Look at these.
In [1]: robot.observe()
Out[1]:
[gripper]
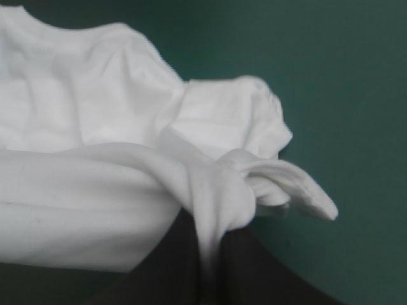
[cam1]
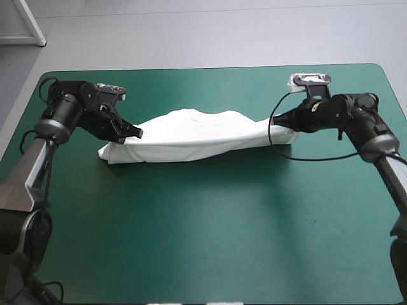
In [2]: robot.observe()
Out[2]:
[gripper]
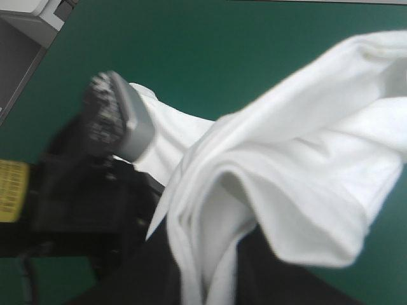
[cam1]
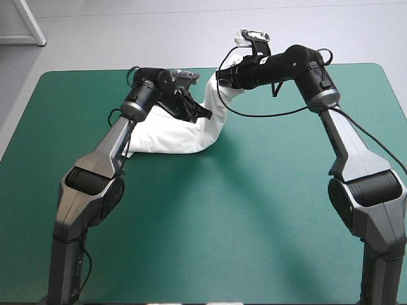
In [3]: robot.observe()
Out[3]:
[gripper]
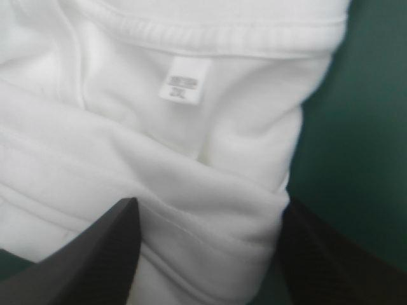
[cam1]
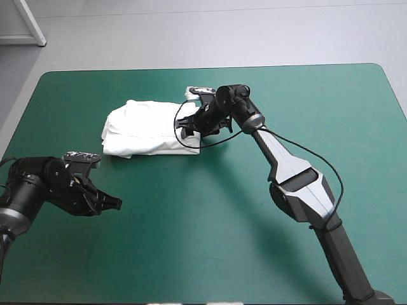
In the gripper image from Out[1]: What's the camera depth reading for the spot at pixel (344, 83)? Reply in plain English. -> In camera coordinates, the spot at pixel (344, 83) has a depth of 28.4 cm.
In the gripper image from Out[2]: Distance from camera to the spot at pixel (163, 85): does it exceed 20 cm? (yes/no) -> yes
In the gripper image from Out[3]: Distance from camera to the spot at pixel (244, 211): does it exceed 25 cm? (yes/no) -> no
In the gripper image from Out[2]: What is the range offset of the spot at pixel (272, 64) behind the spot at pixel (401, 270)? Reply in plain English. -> The additional distance from the camera to the spot at pixel (272, 64), beyond the spot at pixel (401, 270), is 13.5 cm.
